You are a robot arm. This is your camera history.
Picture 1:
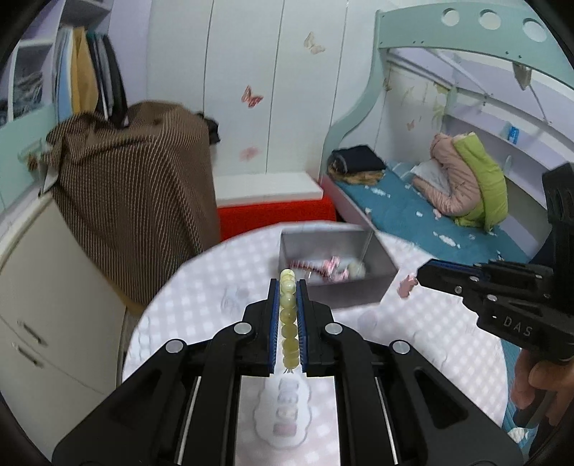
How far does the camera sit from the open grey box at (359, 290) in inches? 10.1 inches
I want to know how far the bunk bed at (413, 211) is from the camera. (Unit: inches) 42.7 inches
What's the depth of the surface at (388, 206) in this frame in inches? 42.9 inches
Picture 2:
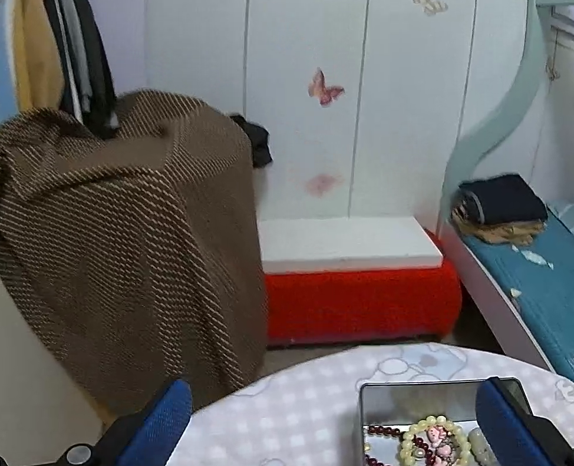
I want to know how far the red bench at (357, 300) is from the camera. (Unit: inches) 45.1 inches
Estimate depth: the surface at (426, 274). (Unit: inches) 43.7 inches
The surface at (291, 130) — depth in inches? 49.0 inches
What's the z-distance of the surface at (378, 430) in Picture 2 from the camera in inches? 11.0 inches
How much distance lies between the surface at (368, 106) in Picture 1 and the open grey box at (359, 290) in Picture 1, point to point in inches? 55.2 inches
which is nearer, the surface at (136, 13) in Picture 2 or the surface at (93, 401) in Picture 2 the surface at (93, 401) in Picture 2
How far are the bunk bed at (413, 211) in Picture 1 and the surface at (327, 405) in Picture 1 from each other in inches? 45.7 inches
